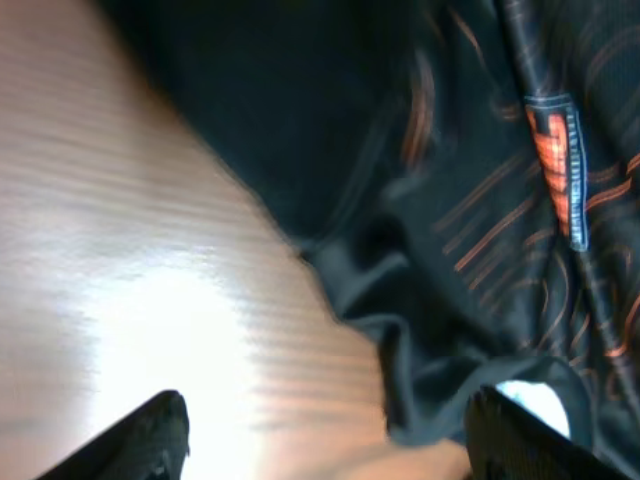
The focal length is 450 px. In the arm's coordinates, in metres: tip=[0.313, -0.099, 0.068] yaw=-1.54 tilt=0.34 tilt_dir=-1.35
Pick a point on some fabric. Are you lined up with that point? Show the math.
Fabric: pixel (496, 152)
Spot straight below the gripper: (253, 264)
Gap right in the image ≈ 0.098 m
Gap up in the image ≈ 0.036 m
Image right, in the arm's axes = (cos(yaw), sin(yaw)) = (cos(-1.54), sin(-1.54)) = (0.031, -1.000)
Image up, in the arm's axes = (-sin(yaw), cos(yaw)) = (1.000, 0.031)
Move = gap right · image right + gap up · image up = 0.098 · (0.031, -1.000) + 0.036 · (1.000, 0.031) = (0.039, -0.097) m
Goal = tip + move = (0.313, -0.099) + (0.039, -0.097) = (0.352, -0.196) m
Length of the move = √(0.039² + (-0.097)²) = 0.105 m
Lined up (within 0.02 m)? 0.105 ≥ 0.02, so no
